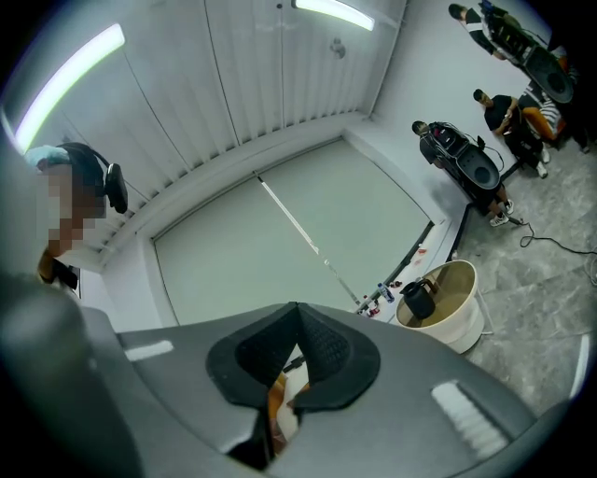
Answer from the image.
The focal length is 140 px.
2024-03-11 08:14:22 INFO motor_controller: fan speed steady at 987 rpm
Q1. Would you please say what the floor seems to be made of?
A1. The floor seems to be made of grey stone or stone-look tile.

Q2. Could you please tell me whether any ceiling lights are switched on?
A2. Yes, there are bright lights glowing on the ceiling.

Q3. Please tell me the depth of the spot at pixel [326, 219] as seen from the camera. Tell me briefly.
A3. About 5.3 feet.

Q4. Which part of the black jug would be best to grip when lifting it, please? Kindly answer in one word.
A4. Handle

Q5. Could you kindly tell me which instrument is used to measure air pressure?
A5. A barometer is used to measure air pressure.

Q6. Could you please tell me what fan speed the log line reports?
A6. 987 rpm

Q7. Going by depth from the camera, is the spot at pixel [270, 264] the nearer one relative to the spot at pixel [326, 195]?
A7. yes

Q8. The teapot at [418, 299] — depth? Answer in a sentence.
A8. I'd estimate 1.9 feet.

Q9. Need depth of the spot at pixel [384, 319] from the camera. Tell me briefly.
A9. About 3.3 feet.

